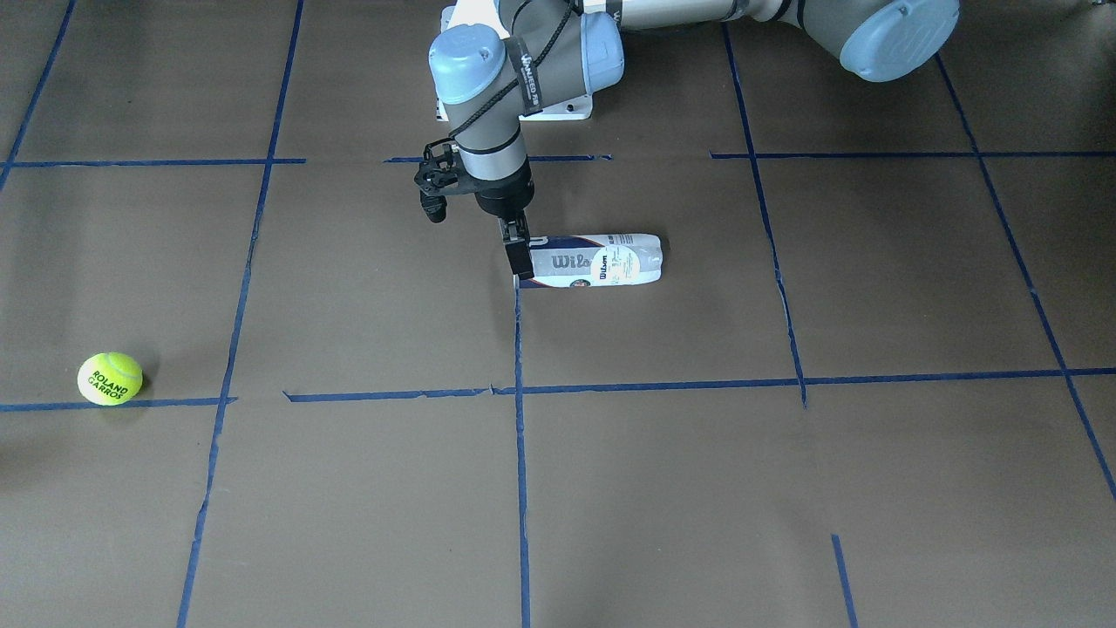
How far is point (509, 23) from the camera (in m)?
0.69
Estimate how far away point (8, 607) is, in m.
0.70
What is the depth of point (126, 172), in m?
0.95
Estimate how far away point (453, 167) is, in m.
0.71
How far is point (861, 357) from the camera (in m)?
0.88
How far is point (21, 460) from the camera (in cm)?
76.5
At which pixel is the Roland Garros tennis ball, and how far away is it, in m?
(112, 378), 0.759 m
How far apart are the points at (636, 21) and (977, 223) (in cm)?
67.0
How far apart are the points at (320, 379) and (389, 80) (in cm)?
55.1
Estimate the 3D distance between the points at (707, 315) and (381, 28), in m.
0.79
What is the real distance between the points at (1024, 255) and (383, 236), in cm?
101.9
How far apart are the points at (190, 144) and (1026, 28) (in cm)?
156.1
